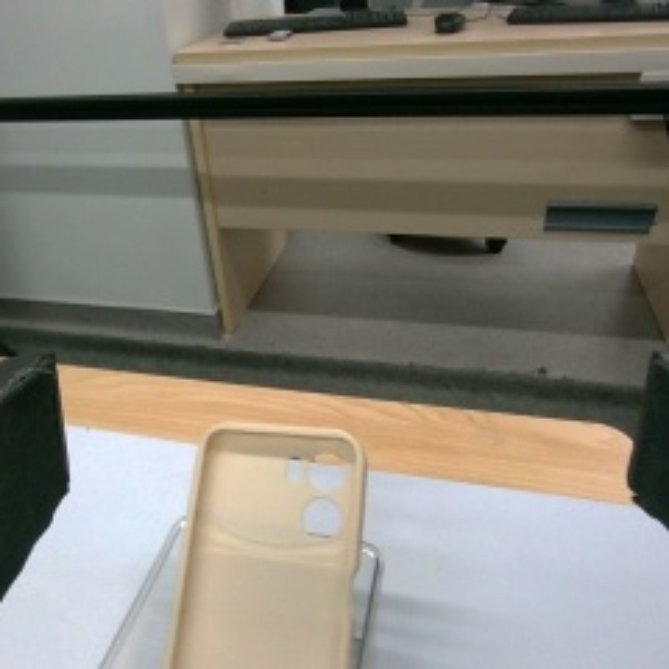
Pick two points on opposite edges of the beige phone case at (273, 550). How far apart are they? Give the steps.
Real size ≈ 8.0 cm
Edge pixels: (186, 542), (358, 558)
Size in pixels = √((358 − 186)² + (558 − 542)²) = 173 px
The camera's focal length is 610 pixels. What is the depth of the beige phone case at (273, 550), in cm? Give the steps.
Distance from the camera = focal length × real size ÷ size in pixels = 610 × 8.0 ÷ 173 = 28.2 cm
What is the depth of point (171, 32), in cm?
130.9
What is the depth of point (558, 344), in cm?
158.7
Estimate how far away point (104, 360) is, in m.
1.70
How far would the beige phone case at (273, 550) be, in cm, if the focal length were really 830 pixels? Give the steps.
Distance from the camera = focal length × real size ÷ size in pixels = 830 × 8.0 ÷ 173 = 38.4 cm
